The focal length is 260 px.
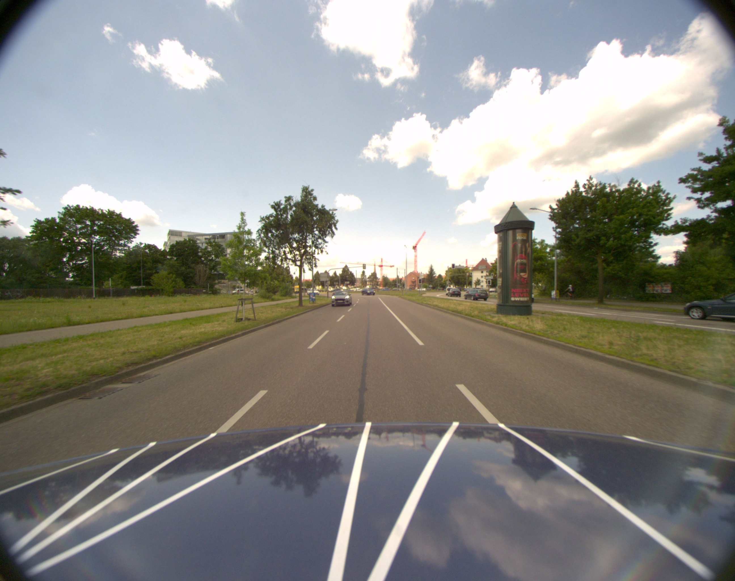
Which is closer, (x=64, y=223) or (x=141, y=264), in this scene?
(x=64, y=223)

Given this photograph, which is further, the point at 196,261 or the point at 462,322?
the point at 196,261

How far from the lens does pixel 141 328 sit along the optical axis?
35.7ft

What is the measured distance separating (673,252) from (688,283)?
284 centimetres

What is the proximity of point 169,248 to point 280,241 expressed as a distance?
64.4 metres

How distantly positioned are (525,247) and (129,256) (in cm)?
9169

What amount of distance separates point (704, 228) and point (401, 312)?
57.7ft

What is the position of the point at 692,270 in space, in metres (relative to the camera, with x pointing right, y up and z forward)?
(25.29, 1.77, 20.17)

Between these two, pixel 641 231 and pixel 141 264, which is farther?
pixel 141 264

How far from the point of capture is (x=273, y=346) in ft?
26.5

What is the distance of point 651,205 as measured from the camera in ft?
63.4

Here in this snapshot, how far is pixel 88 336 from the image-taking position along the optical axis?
9453 mm

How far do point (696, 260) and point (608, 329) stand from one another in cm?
2199

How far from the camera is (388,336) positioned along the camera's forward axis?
29.5 ft

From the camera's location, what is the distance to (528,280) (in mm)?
11799

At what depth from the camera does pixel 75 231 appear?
52220 mm

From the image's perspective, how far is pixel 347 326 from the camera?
1172 centimetres

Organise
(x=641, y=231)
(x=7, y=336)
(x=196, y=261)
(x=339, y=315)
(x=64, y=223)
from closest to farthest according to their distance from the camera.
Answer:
(x=7, y=336) < (x=339, y=315) < (x=641, y=231) < (x=64, y=223) < (x=196, y=261)

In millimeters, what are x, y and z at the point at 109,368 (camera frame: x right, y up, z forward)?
(-5398, -1552, 5375)

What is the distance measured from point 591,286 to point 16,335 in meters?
43.2

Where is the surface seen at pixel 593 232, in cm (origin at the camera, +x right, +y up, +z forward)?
(1850, 501, 2128)

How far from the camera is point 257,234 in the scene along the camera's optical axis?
20.5m

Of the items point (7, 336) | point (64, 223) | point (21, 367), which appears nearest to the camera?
point (21, 367)
